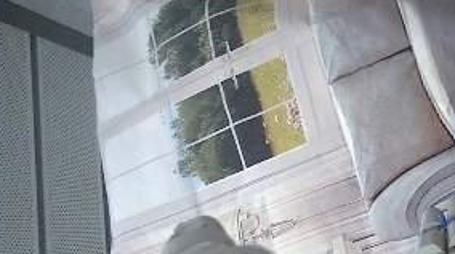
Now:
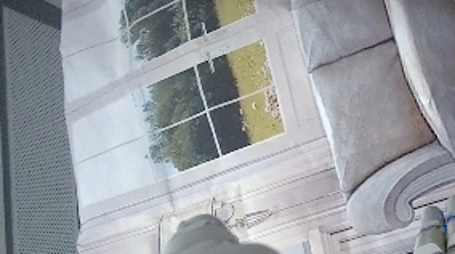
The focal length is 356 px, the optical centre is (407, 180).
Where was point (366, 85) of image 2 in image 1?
[385, 94]
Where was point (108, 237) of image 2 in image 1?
[140, 250]
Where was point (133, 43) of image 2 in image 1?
[161, 64]
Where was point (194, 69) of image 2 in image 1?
[219, 86]
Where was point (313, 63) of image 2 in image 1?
[333, 75]
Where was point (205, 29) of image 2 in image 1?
[229, 47]
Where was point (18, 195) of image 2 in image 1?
[51, 214]
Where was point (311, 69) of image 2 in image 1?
[331, 81]
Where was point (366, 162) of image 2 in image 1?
[386, 169]
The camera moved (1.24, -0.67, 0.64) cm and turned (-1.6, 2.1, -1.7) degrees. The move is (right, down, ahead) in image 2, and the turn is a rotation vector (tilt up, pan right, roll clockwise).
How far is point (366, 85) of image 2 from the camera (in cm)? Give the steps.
In image 1: (385, 94)
Lens distortion: small, but non-square pixels can throw off triangulation
Depth by eye ≈ 56.5 cm
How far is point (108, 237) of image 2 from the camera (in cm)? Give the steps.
In image 1: (140, 250)
Lens distortion: small, but non-square pixels can throw off triangulation
Depth by eye ≈ 65.2 cm
